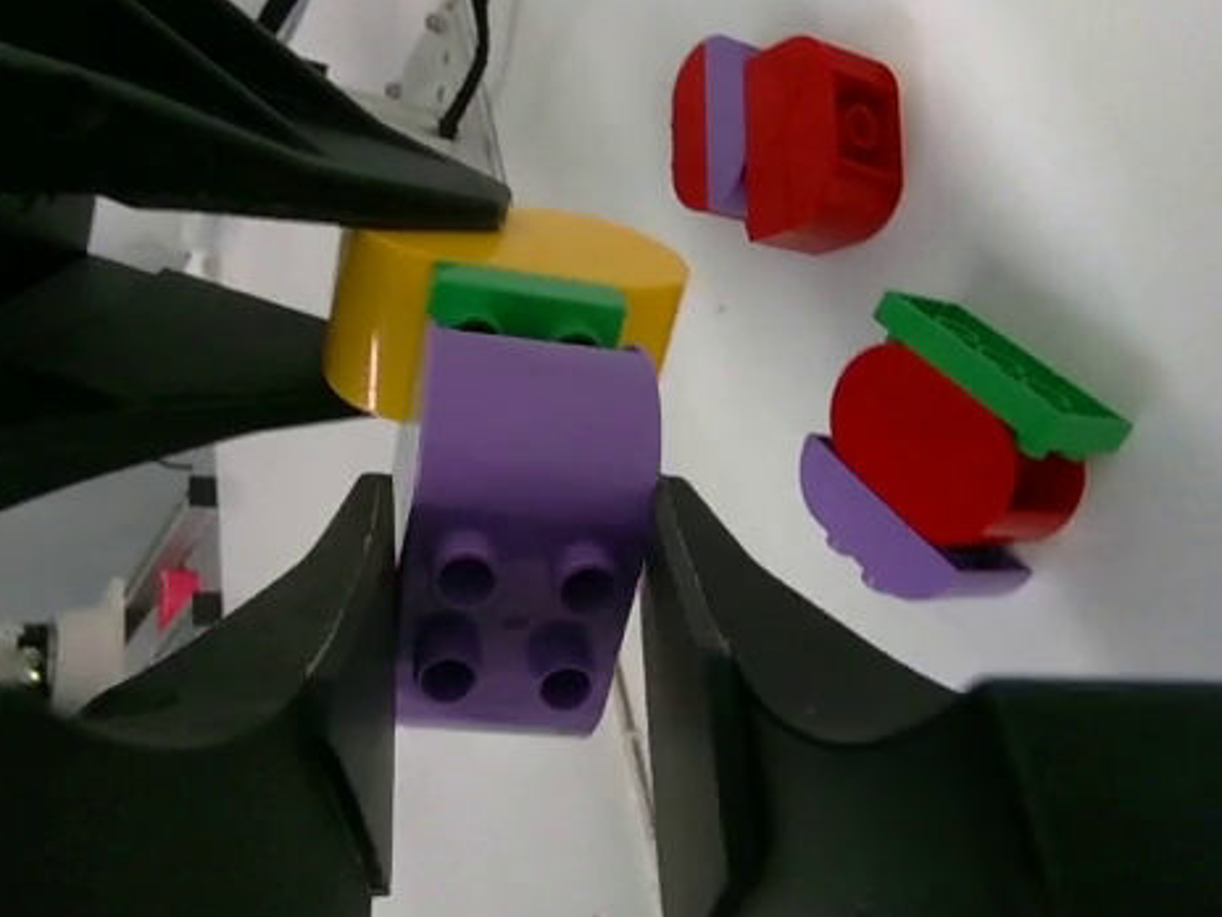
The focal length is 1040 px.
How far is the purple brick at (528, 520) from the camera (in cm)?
14.5
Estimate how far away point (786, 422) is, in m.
0.355
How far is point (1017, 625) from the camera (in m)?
0.276
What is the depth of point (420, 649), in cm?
13.7
